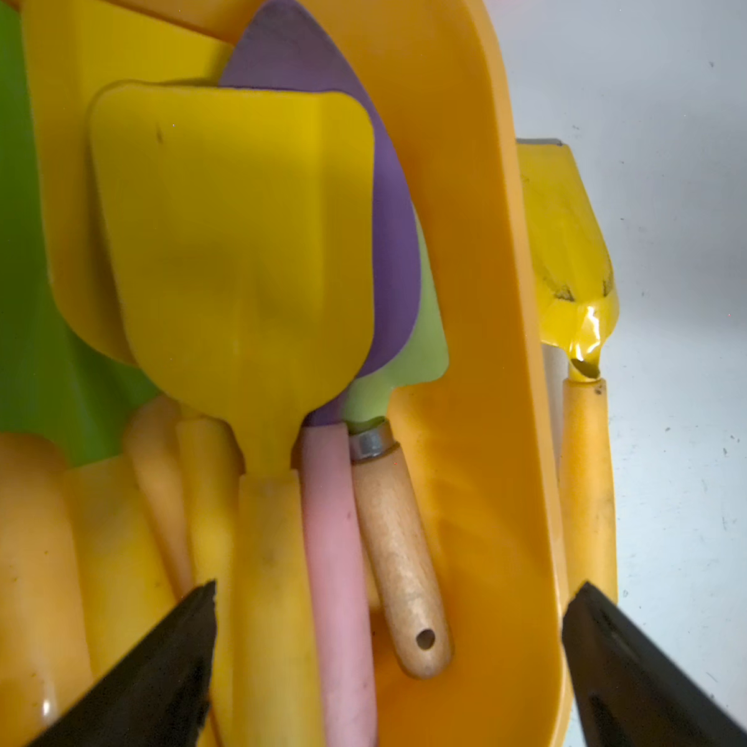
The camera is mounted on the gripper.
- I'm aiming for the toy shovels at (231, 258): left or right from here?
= left
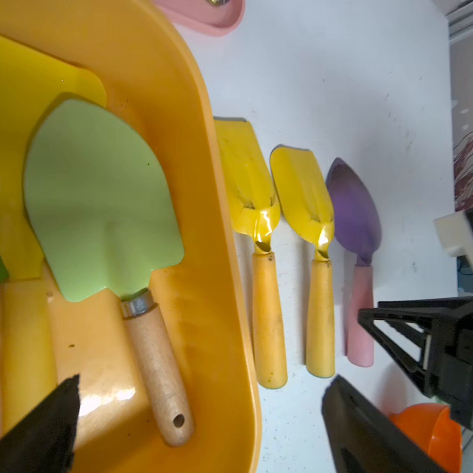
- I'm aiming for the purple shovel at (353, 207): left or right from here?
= right
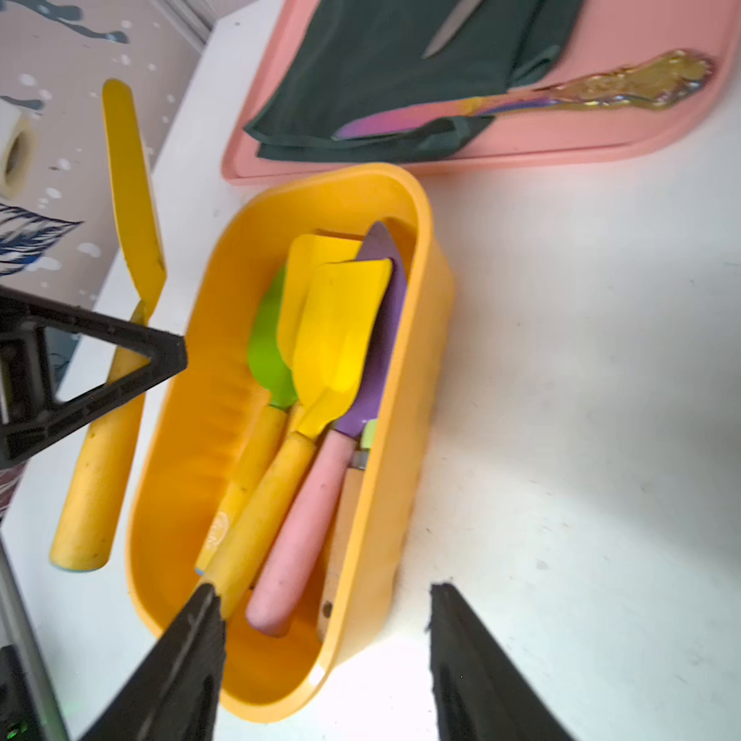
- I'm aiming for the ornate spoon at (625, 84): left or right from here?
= right
